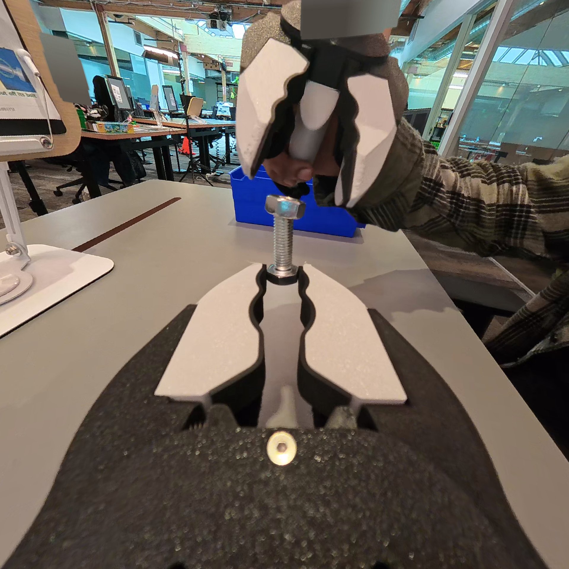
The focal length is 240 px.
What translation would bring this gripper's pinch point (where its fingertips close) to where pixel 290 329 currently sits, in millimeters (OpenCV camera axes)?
(8, 63, 137)

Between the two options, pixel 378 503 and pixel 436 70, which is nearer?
pixel 378 503

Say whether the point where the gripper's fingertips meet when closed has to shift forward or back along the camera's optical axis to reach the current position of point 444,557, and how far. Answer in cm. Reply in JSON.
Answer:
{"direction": "back", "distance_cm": 10.6}

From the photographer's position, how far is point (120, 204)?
0.564 metres

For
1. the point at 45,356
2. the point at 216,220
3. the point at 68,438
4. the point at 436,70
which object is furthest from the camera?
the point at 436,70

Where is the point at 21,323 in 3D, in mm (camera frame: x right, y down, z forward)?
(-274, 41, 249)

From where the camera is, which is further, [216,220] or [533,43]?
[533,43]

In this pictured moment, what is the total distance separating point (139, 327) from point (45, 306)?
112 millimetres

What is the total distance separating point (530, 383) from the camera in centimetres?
31.1

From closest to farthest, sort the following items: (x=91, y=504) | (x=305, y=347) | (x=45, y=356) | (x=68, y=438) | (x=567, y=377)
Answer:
1. (x=91, y=504)
2. (x=305, y=347)
3. (x=68, y=438)
4. (x=45, y=356)
5. (x=567, y=377)

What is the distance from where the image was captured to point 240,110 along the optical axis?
11.3 centimetres

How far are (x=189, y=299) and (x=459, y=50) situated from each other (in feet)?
18.276

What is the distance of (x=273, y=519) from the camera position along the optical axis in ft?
0.133

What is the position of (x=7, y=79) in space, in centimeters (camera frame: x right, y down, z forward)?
(-28.4, -21.0, 24.4)

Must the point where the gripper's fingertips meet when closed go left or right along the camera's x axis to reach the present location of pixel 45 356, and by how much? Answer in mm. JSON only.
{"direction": "left", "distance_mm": 223}

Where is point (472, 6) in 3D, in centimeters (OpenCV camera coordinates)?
(254.7, -376.3, 323.3)

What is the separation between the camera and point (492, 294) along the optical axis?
475 millimetres

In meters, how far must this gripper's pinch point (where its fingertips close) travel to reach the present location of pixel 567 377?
0.367

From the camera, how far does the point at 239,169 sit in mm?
536

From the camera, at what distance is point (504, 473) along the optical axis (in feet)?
0.587

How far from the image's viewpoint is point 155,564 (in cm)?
3.6

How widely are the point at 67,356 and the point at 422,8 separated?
8.007 m

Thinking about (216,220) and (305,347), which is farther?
(216,220)

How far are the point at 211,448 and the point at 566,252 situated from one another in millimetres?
453

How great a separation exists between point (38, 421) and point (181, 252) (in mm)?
276

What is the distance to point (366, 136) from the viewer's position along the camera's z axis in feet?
0.385

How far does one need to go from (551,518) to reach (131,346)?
0.356 metres
